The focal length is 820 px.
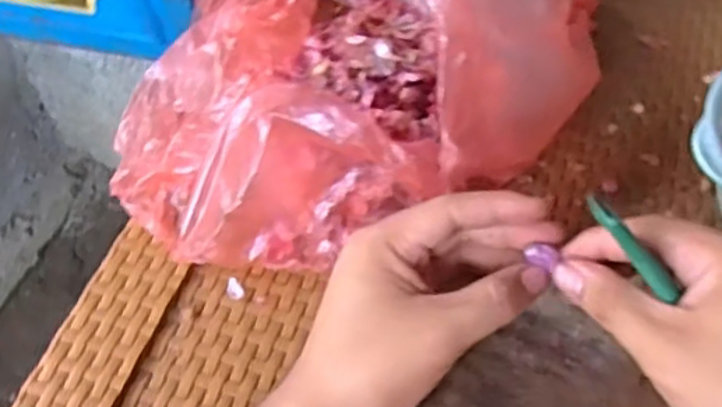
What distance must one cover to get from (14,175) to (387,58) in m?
1.10

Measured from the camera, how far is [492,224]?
40.1 cm

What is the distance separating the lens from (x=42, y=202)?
1.51 meters

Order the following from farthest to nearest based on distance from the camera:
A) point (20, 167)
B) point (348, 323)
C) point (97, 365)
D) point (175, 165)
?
1. point (20, 167)
2. point (175, 165)
3. point (97, 365)
4. point (348, 323)

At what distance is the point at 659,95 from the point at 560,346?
252 mm

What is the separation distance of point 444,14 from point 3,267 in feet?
3.77

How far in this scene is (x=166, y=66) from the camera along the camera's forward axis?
616 millimetres

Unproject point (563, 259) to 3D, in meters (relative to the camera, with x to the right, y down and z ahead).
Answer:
(0.098, 0.027, 0.399)

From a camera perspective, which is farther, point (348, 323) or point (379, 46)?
point (379, 46)

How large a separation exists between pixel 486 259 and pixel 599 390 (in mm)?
92

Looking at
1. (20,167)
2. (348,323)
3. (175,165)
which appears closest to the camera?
(348,323)

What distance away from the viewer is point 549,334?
0.46m

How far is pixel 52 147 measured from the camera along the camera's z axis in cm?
152.1

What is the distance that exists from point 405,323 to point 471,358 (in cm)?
8.8

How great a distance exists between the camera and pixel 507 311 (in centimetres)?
38.6

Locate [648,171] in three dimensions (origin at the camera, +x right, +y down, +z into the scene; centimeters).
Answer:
(19.9, -2.3, 56.9)

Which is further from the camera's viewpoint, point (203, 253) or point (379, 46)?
point (379, 46)

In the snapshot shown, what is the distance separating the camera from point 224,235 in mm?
548

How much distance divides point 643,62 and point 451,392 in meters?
0.34

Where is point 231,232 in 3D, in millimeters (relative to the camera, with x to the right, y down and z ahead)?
(-87, 19, 547)

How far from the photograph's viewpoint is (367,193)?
524 mm

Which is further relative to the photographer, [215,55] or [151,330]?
[215,55]

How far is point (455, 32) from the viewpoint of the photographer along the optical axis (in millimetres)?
501
